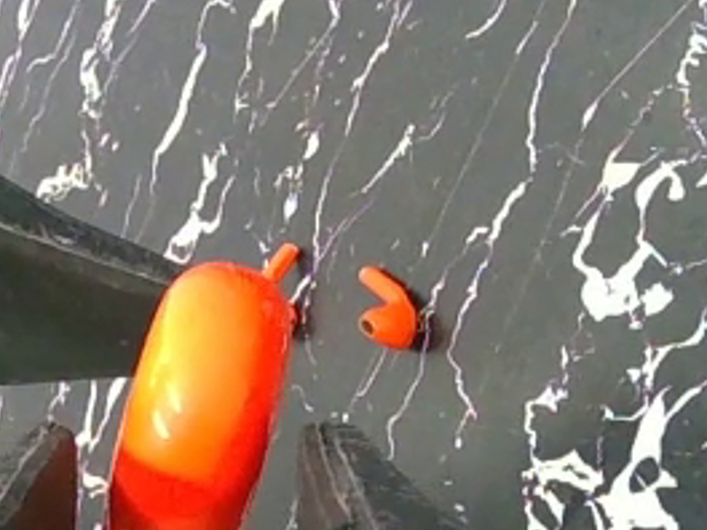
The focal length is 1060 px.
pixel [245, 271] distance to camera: 0.15 meters.
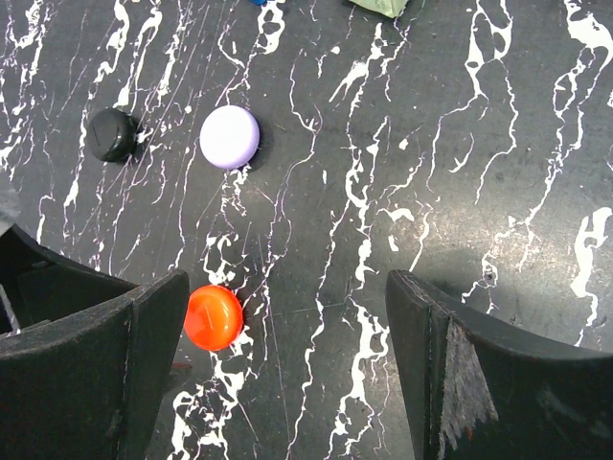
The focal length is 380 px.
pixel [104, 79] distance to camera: 0.37 meters.
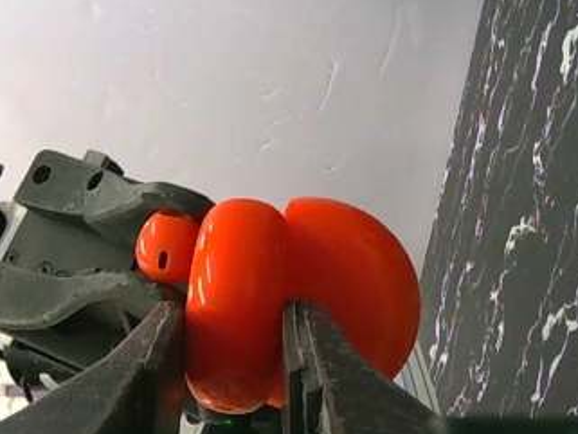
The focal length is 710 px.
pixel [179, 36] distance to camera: 0.78 meters.
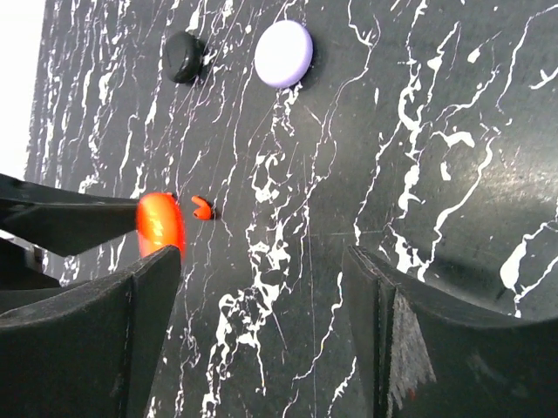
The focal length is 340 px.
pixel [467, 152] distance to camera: 0.20 meters.
